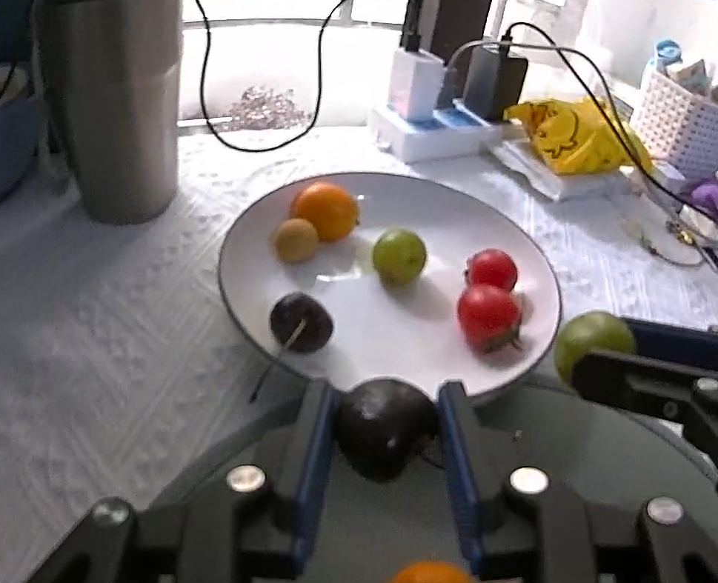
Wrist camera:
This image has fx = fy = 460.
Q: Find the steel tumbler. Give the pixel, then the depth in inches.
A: x=116, y=86, 8 inches
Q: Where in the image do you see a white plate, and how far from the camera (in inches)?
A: x=530, y=253, 10 inches
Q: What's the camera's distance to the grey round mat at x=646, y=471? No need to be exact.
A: 7 inches
